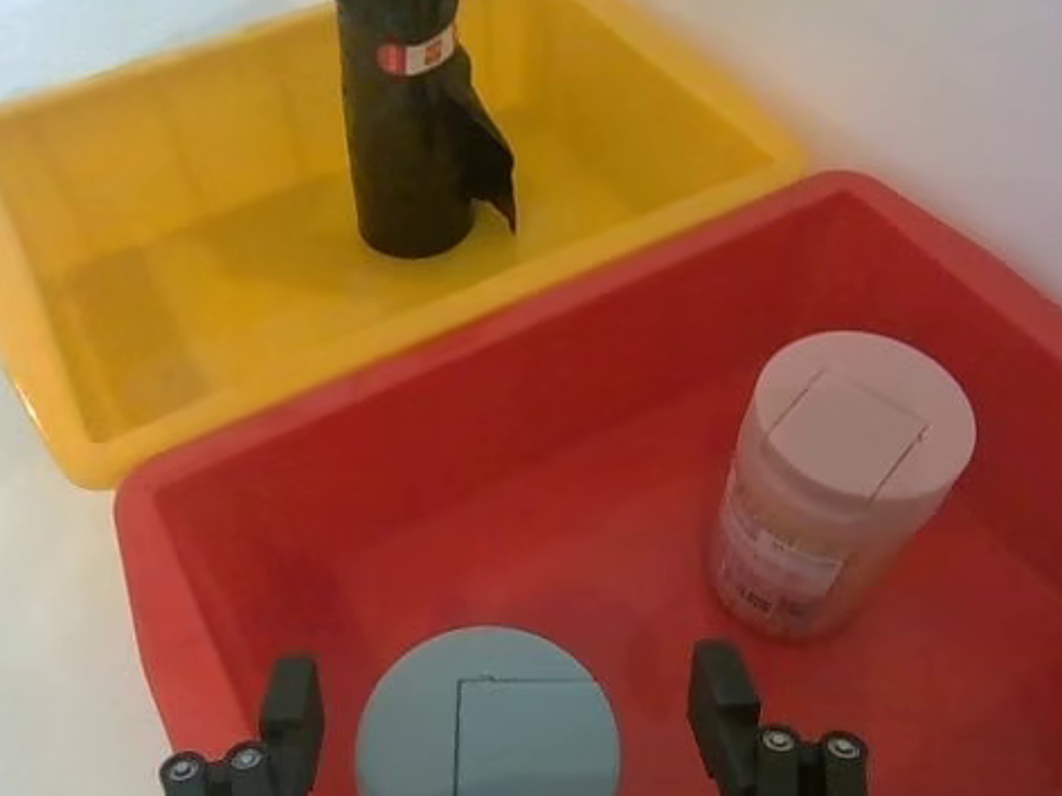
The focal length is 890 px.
Q1. Looking at the pink jar, how wide is it?
A. 2 cm
B. 5 cm
A1. B.

Q2. Tell me the actual length of the pink jar.
A. 8 cm
B. 30 cm
C. 16 cm
D. 4 cm
A2. A.

Q3. farther from camera: the pink jar or the grey lid?
A. the pink jar
B. the grey lid
A3. A.

